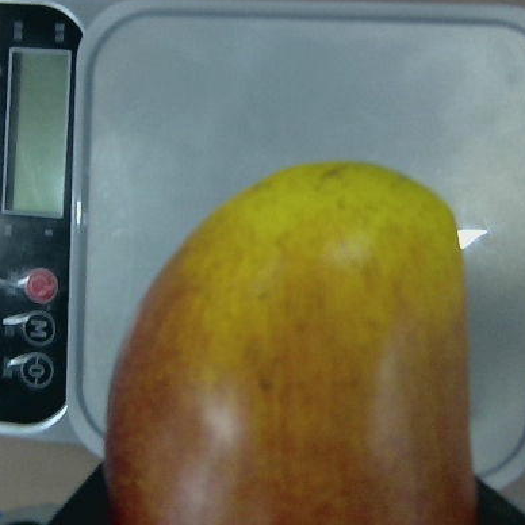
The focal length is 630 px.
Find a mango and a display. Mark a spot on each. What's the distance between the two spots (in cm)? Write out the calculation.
Mango: at (303, 371), depth ≈ 11.8 cm
Display: at (37, 129), depth ≈ 21.6 cm
Offset in the image plane ≈ 9.9 cm
Depth offset = 21.6 - 11.8 = 9.8 cm
Total distance = √(offset in the image plane² + depth offset²) = √(9.9² + 9.8²) = 13.9 cm
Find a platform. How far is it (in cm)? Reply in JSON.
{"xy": [324, 100], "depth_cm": 20.4}
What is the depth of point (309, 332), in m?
0.121
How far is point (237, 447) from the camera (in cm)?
11.2
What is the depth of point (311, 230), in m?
0.134
